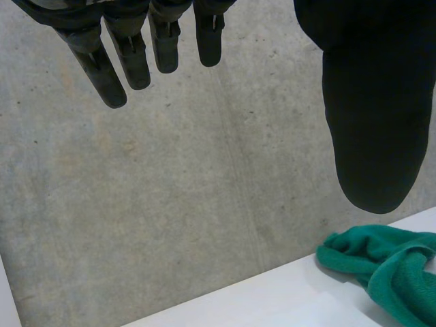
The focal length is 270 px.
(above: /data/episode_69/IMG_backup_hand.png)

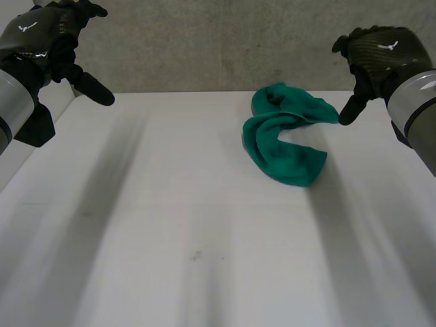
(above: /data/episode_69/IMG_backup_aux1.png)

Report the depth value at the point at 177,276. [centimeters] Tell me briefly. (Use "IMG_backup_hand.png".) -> Around 66.9 centimetres.
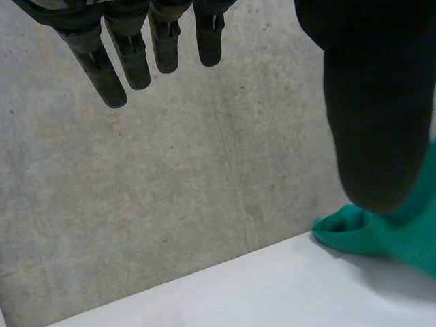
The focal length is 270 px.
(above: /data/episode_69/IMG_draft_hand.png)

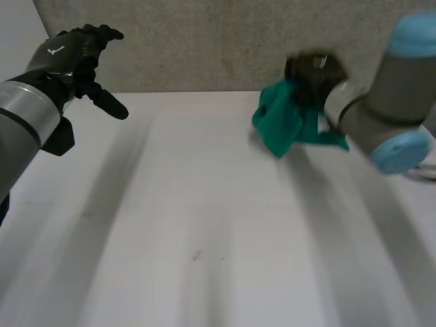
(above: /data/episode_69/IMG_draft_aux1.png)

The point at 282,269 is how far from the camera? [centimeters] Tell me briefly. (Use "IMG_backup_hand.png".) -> Close to 70.4 centimetres.
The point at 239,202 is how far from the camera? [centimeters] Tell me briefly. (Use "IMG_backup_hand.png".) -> Estimated at 70.9 centimetres.
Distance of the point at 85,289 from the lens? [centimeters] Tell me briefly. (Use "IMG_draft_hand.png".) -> About 60.9 centimetres.
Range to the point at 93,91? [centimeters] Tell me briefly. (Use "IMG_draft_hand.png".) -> 60.1 centimetres, roughly.
